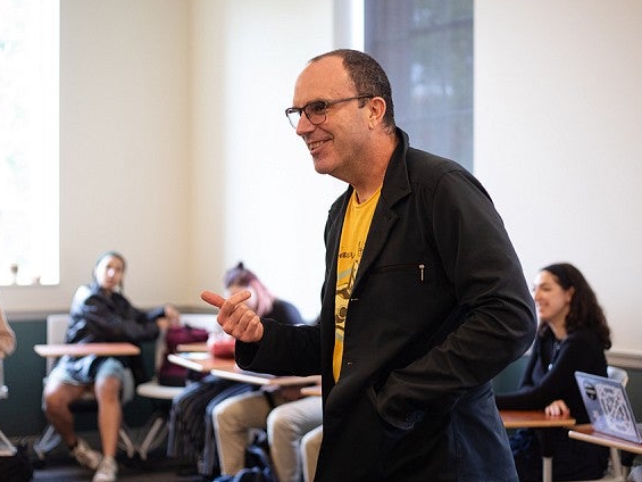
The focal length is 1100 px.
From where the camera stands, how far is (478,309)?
1804mm

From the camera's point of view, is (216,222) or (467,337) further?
(216,222)

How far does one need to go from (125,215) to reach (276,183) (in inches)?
56.9

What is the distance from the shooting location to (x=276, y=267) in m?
7.03

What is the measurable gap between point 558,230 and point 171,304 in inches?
153

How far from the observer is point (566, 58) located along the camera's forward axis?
4812mm

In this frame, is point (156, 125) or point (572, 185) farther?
point (156, 125)

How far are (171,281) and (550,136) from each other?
3909mm

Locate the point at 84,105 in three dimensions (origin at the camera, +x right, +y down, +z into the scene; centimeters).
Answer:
(-167, -96, 775)

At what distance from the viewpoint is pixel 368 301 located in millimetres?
1968

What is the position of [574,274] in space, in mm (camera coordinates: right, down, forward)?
(1028, 136, 4451)

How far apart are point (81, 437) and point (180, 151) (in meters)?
2.18

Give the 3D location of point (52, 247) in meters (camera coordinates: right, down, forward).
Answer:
(-1.89, 0.04, 7.70)

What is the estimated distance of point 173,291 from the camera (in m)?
8.10

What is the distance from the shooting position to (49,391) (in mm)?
6759

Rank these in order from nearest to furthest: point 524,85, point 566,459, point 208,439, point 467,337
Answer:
point 467,337 < point 566,459 < point 524,85 < point 208,439

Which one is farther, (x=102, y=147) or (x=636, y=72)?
(x=102, y=147)

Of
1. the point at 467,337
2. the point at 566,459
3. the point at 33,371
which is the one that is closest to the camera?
the point at 467,337

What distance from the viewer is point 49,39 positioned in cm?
776

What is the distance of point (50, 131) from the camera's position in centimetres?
775

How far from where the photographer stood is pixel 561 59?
4.84m

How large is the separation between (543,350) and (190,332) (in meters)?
3.02

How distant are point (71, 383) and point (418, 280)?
5.22 metres
